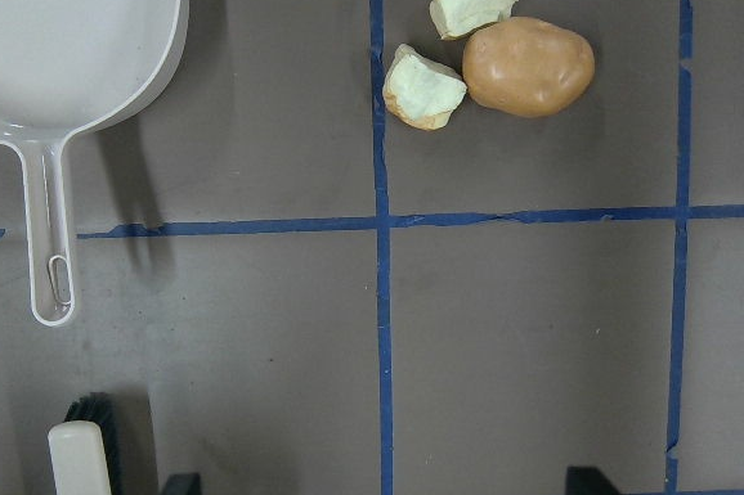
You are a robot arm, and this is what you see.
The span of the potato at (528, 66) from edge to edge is 93 millimetres.
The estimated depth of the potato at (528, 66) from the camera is 423 millimetres.
